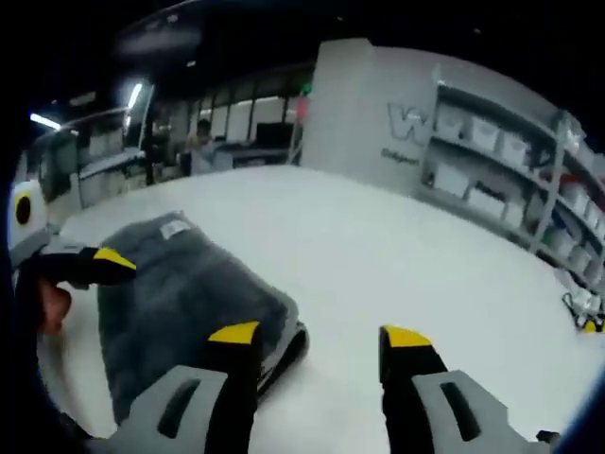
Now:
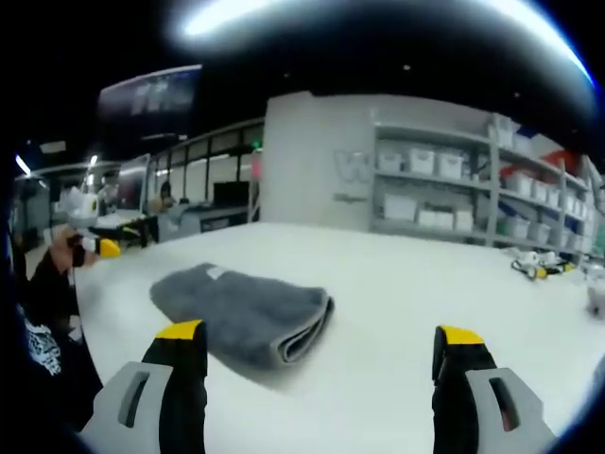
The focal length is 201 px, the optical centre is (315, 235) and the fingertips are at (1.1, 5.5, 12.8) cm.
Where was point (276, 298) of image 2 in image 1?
[217, 291]
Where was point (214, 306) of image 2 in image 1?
[144, 277]
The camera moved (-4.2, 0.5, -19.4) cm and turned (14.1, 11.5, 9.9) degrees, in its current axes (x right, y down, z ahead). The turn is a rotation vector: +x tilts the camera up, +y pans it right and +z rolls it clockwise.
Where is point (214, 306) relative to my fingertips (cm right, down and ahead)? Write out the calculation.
Match in image 1: (144, 277)
Lens distortion: too large to triangulate
Depth by eye ≈ 27.5 cm
Right of the camera ≈ -16.2 cm
Down from the camera ≈ 11.3 cm
From the fingertips = (right, down, depth) − fingertips = (-16.2, 11.3, 27.5) − (1.1, 5.5, 12.8) = (-17.3, 5.8, 14.7) cm
Between the fingers? no
